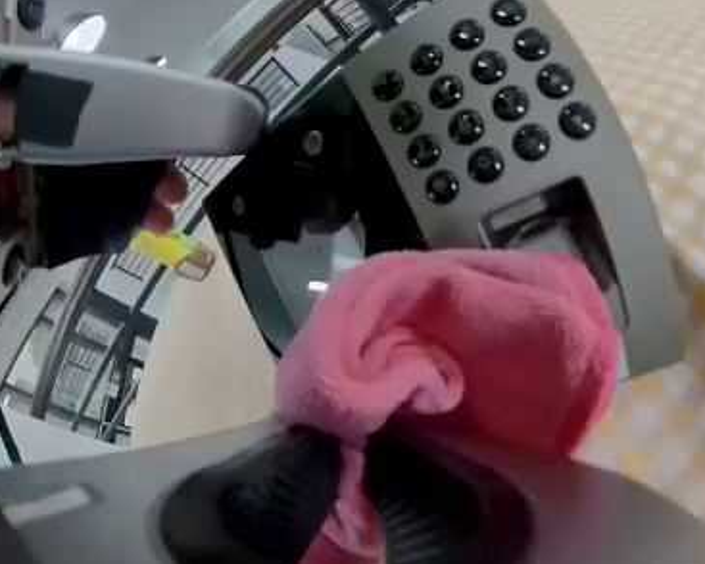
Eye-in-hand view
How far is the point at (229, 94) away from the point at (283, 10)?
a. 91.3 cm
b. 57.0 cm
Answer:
a
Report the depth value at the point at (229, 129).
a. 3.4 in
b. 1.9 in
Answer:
a
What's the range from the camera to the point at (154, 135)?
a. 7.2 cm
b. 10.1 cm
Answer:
a
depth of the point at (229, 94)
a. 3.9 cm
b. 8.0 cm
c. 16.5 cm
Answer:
b
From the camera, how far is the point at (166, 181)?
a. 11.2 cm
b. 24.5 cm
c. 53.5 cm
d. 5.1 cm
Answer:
a
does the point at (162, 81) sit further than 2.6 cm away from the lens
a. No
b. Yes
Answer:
b
